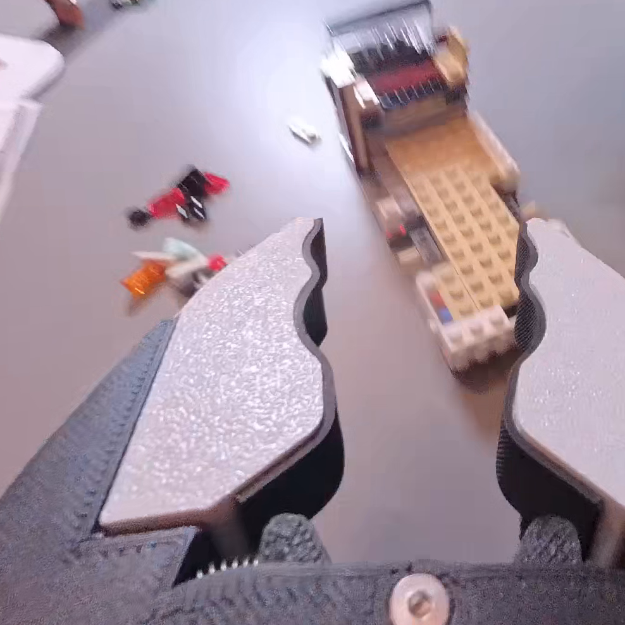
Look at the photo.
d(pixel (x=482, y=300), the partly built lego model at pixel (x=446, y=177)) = 0.06 metres
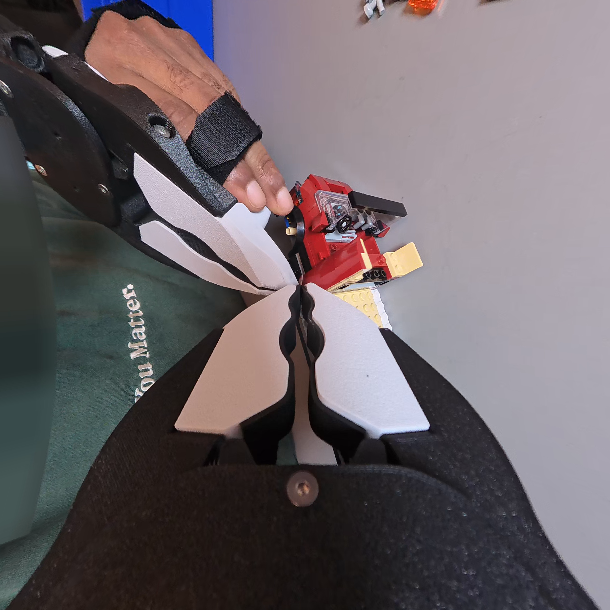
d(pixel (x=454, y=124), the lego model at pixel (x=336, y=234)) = 0.08 metres
